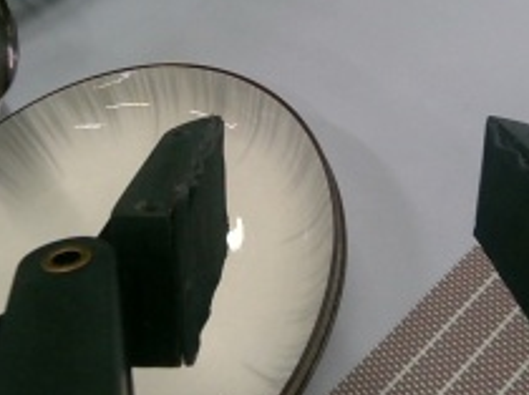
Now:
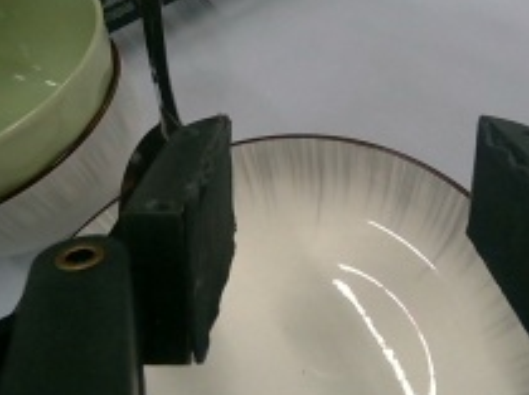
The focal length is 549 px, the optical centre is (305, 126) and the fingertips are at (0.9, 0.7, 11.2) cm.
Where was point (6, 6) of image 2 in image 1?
out of view
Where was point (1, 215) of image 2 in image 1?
out of view
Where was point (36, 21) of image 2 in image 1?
out of view
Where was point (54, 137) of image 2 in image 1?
out of view
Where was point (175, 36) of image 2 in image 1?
[39, 16]
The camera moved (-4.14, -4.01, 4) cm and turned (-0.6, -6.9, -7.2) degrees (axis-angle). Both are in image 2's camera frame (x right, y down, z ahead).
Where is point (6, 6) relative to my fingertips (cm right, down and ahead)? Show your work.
Same point in image 1: out of view, so can't triangulate
Estimated depth ≈ 25.6 cm
Right of the camera ≈ -14.1 cm
Down from the camera ≈ -5.7 cm
Offset = (right, down, depth) - fingertips = (-14.1, -5.7, 25.6) - (0.9, 0.7, 11.2) = (-15.0, -6.4, 14.4) cm
Between the fingers? no
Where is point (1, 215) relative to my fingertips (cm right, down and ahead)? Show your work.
Same point in image 1: out of view, so can't triangulate
Estimated depth ≈ 19.8 cm
Right of the camera = (x - centre x) × depth / focal length = (1 - 305) × 19.8 / 549 = -11.0 cm
Down from the camera = (y - centre y) × depth / focal length = (215 - 126) × 19.8 / 549 = 3.2 cm
Offset = (right, down, depth) - fingertips = (-11.0, 3.2, 19.8) - (0.9, 0.7, 11.2) = (-11.9, 2.5, 8.6) cm
Between the fingers? no
